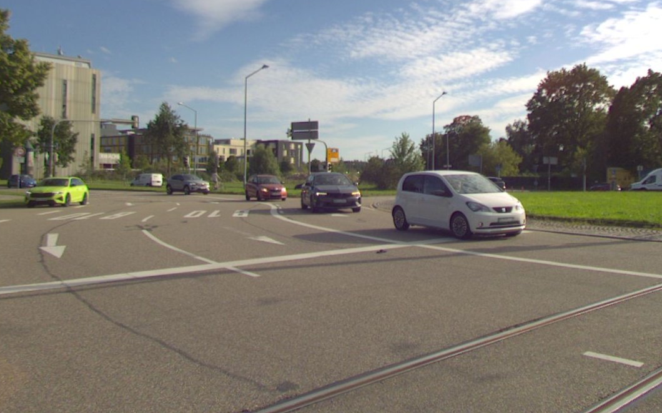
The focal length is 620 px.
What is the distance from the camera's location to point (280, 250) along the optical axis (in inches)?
469

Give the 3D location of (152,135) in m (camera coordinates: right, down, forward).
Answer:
(-22.46, -8.87, 79.38)

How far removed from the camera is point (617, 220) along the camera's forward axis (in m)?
15.5

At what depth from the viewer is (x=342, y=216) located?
21.1 metres

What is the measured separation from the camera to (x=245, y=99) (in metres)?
52.5

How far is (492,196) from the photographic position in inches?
555

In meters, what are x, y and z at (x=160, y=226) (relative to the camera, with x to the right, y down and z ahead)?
(-4.76, 0.52, 17.79)

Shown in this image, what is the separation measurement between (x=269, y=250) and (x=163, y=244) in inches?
104

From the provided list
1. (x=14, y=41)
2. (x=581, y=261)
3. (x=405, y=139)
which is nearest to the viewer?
(x=581, y=261)

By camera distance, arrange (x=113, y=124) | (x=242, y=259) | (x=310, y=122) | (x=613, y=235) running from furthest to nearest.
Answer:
(x=113, y=124), (x=310, y=122), (x=613, y=235), (x=242, y=259)

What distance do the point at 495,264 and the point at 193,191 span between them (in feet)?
135

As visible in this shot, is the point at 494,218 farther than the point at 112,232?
No

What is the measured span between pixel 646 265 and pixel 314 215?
13.9m

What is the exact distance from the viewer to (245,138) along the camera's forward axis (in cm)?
5268

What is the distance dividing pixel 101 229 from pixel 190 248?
581 centimetres

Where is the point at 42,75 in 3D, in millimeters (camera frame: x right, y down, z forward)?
(-14854, -6621, 32533)

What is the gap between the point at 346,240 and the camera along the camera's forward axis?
13601 millimetres

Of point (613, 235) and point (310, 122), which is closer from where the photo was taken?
point (613, 235)

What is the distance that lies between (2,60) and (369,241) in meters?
24.5

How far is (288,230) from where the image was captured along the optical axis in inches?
636

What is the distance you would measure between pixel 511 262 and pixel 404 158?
2539 inches

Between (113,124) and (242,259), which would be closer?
(242,259)

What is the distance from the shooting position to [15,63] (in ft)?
101
